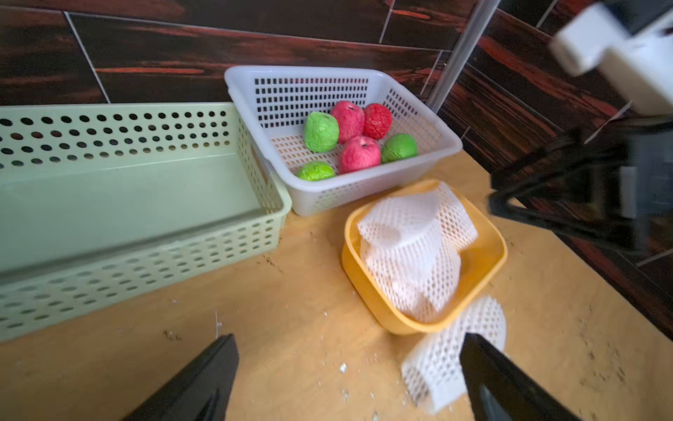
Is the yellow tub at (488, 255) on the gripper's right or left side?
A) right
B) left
A
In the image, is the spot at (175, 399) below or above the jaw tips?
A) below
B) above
A
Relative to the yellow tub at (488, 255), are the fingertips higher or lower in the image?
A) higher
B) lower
B
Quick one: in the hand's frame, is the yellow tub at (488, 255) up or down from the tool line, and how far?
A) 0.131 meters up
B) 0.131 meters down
B
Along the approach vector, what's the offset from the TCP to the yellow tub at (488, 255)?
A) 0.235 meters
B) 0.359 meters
A
